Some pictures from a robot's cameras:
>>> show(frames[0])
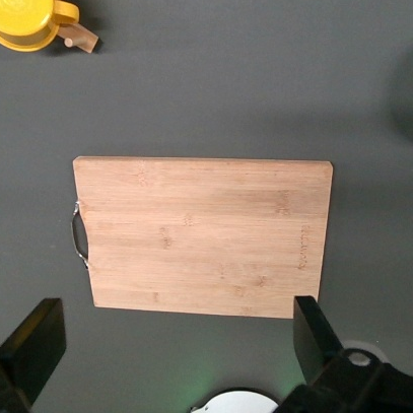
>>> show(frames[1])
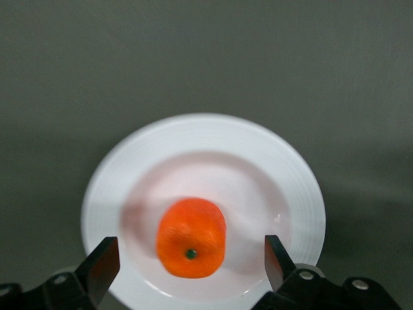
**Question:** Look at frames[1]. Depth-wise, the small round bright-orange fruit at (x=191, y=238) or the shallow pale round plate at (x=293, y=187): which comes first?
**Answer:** Going with the small round bright-orange fruit.

